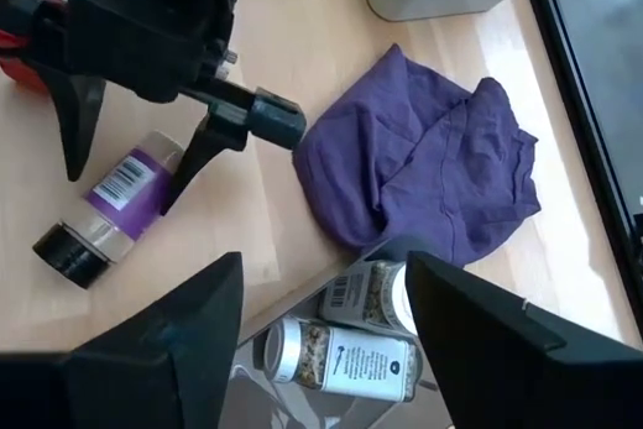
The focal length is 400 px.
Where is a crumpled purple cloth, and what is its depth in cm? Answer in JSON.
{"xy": [423, 145], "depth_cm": 37.1}
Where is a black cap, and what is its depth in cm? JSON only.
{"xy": [73, 255], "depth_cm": 24.6}
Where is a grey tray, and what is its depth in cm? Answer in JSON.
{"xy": [262, 386], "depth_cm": 30.0}
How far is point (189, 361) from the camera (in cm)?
6.8
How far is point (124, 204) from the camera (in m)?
0.259
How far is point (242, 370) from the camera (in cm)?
29.7
